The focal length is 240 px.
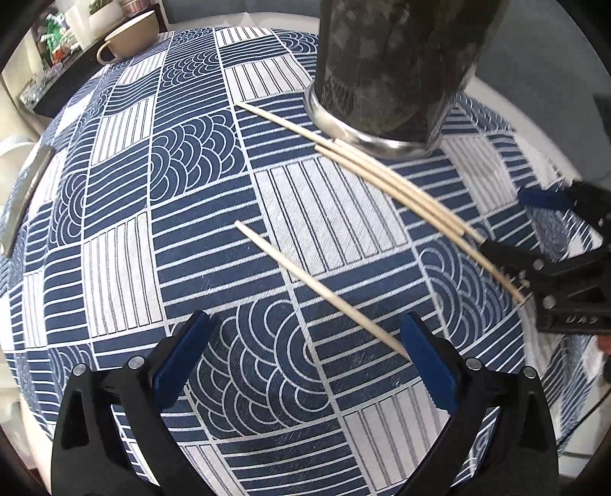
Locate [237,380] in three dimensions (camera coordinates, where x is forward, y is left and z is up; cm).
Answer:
(10.4, 3.5, -6.8)

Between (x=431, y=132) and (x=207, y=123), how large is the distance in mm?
167

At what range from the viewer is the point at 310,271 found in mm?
122

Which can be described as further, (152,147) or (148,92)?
(148,92)

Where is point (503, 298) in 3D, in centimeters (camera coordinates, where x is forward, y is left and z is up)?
(12.0, -14.3, -3.5)

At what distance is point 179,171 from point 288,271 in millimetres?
102

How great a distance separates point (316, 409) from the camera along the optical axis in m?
0.101

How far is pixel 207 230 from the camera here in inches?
4.97

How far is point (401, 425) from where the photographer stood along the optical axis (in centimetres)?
9.8

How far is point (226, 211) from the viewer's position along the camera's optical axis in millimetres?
130

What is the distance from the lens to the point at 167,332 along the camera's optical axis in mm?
109

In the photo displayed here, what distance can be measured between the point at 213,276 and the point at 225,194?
50 millimetres

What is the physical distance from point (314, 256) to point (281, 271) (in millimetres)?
19

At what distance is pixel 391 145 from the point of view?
0.458 ft

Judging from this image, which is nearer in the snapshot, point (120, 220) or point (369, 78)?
point (369, 78)

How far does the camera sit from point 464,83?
9.1cm

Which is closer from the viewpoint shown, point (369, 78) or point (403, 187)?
point (369, 78)
